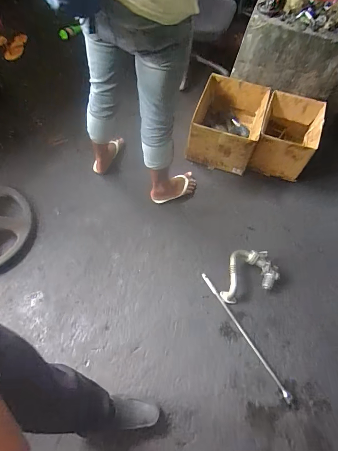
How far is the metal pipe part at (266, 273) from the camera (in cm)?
133.2
